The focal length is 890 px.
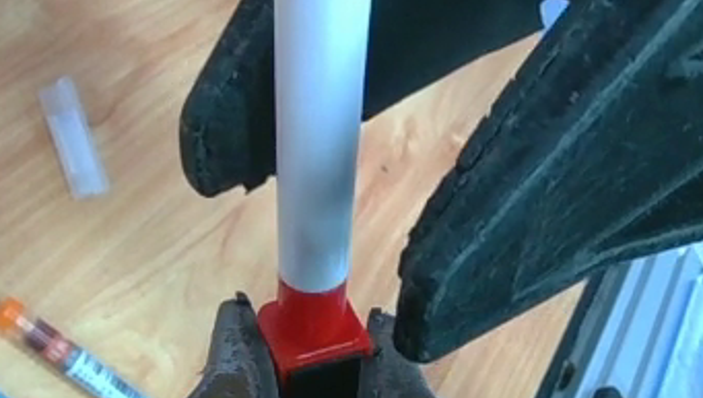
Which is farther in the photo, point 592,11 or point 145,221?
point 145,221

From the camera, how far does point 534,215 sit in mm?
84

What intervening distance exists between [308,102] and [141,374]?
232 mm

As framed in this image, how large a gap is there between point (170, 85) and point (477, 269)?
11.42 inches

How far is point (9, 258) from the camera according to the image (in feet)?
0.930

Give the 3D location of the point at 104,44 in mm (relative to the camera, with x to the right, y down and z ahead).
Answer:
(-94, -58, 337)

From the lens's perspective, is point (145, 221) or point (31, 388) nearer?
point (31, 388)

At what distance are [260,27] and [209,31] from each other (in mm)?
288

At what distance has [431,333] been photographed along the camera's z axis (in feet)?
0.277

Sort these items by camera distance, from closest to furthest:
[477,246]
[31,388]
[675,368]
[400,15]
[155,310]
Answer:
1. [477,246]
2. [400,15]
3. [31,388]
4. [155,310]
5. [675,368]

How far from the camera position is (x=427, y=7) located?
0.400 ft

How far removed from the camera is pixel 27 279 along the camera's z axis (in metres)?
0.286

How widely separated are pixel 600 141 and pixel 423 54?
0.048 meters

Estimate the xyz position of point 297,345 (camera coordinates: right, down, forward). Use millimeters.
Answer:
(-7, 19, 118)

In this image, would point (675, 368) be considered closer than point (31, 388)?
No

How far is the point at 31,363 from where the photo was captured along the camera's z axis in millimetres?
279

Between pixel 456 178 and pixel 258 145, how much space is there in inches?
1.35

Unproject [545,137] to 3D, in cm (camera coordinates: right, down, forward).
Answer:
(1.7, -0.5, 8.0)

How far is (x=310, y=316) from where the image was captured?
0.386ft

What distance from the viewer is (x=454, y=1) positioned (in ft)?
0.413

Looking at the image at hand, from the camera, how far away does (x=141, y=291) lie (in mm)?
317

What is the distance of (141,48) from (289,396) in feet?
0.890

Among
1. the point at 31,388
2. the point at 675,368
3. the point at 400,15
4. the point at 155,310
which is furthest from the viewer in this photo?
the point at 675,368
